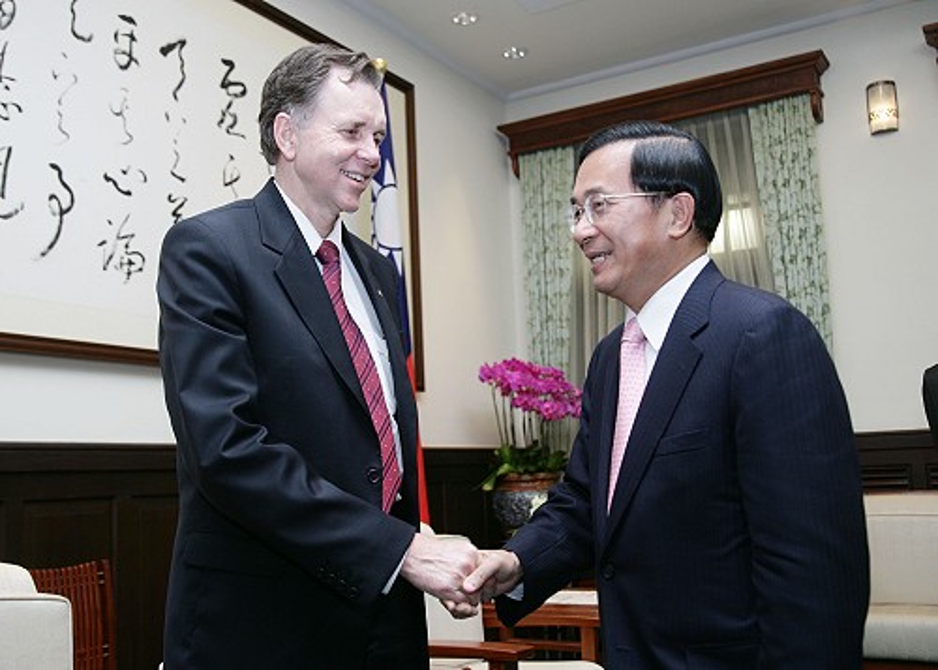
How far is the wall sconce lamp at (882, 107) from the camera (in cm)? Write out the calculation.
Edge pixels: (879, 80), (884, 133)
Physical size ~ 29.2 cm
Size in the image = sqrt((884 - 879)**2 + (133 - 80)**2) = 53 px
Focal length ~ 950 px
Distance from the camera = focal length * physical size / size in the image = 950 * 29.2 / 53 = 523.4 cm
